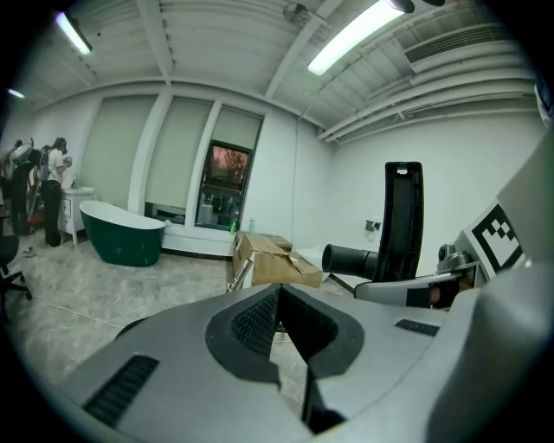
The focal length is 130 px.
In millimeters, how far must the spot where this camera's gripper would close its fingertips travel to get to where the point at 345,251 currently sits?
85

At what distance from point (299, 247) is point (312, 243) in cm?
26.9

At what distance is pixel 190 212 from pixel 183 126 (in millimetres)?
1396

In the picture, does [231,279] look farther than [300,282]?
Yes

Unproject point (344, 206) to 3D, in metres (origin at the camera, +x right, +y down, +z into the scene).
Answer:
(1.104, -0.221, 2.063)

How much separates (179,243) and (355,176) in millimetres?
2962

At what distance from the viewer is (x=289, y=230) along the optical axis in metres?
2.30

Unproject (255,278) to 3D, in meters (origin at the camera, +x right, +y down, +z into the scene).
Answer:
(-0.180, 0.450, 0.938)

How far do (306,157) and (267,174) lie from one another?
2.734ft

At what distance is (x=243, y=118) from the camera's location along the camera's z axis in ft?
6.19

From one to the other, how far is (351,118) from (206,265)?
3028 mm

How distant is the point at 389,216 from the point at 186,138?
2493 millimetres

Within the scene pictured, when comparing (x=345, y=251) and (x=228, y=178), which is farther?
(x=228, y=178)

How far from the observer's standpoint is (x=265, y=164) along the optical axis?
2.00 m

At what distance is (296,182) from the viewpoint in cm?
222.4

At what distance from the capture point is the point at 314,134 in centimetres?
223.8

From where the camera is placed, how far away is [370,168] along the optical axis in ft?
5.54

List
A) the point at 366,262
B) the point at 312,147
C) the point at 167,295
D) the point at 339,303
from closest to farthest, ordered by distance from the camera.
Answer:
the point at 339,303 < the point at 366,262 < the point at 167,295 < the point at 312,147

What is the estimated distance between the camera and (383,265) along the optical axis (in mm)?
122

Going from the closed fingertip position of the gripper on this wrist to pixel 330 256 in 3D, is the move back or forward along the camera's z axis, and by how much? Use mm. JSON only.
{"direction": "forward", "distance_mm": 44}

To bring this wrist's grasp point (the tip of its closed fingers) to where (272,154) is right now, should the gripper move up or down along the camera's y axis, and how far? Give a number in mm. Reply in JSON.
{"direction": "up", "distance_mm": 1126}

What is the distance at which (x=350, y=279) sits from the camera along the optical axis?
1.75m

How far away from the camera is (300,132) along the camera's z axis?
2.14 m

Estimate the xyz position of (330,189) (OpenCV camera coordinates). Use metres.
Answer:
(0.987, -0.575, 2.413)

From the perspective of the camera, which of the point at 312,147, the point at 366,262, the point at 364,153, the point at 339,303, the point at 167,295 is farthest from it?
the point at 312,147

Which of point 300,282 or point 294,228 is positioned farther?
point 294,228

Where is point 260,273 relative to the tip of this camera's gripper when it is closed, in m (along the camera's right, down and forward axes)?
(-0.156, 0.365, 0.842)
